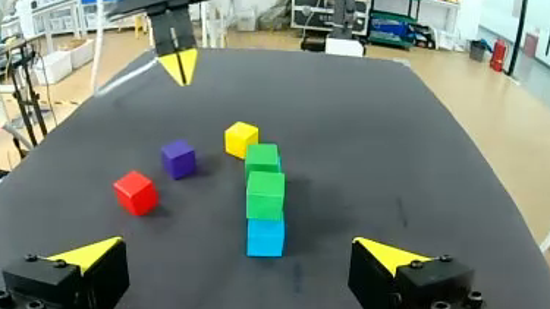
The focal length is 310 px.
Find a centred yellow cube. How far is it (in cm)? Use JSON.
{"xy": [242, 133], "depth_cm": 37.5}
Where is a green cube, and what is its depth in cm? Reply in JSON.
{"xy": [264, 185], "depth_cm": 25.0}
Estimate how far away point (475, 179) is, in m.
0.334
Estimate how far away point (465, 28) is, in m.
3.855
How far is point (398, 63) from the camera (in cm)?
71.3
